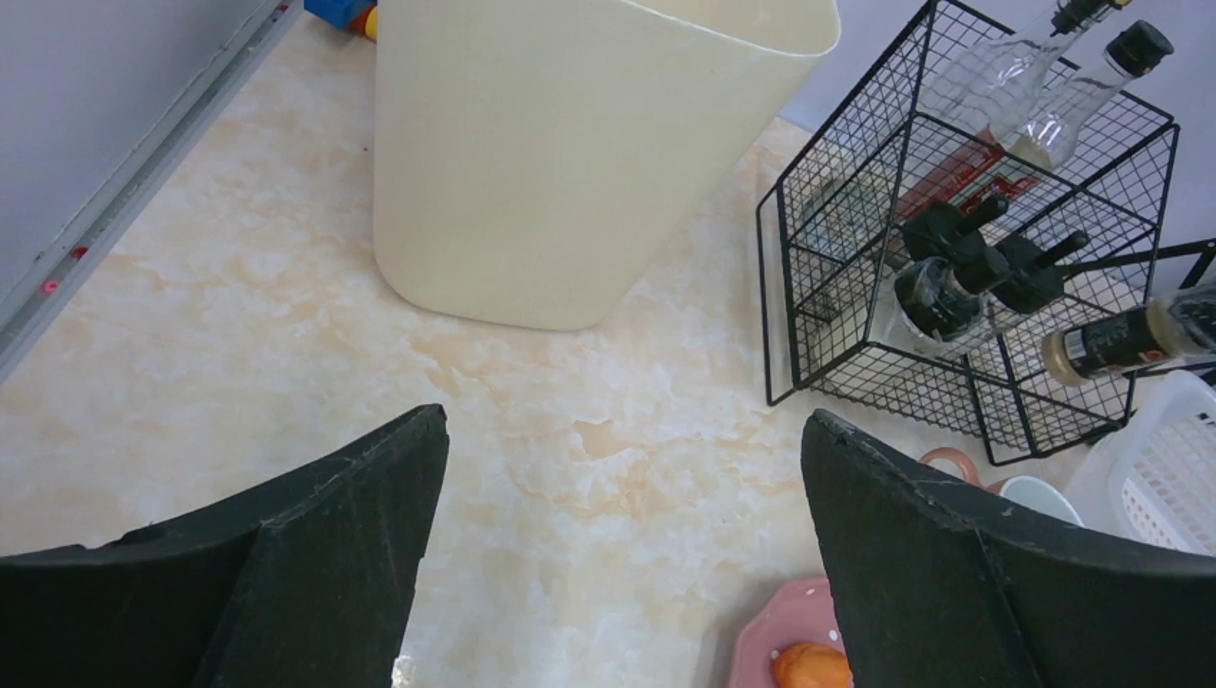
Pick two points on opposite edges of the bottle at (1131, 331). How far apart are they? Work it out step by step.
Actual size: about 3.5 cm
Opposite edges: (1126, 311), (1140, 367)
Apparent size = sqrt((1140 - 1126)^2 + (367 - 311)^2) = 58 px
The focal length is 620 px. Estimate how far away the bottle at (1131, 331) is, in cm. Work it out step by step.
Distance = focal length * actual size / apparent size = 620 * 3.5 / 58 = 37.4 cm
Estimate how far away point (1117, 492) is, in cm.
46.7
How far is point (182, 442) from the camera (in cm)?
33.7
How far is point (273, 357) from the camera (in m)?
0.377
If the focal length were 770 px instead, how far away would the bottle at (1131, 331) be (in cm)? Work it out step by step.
Distance = focal length * actual size / apparent size = 770 * 3.5 / 58 = 46.5 cm
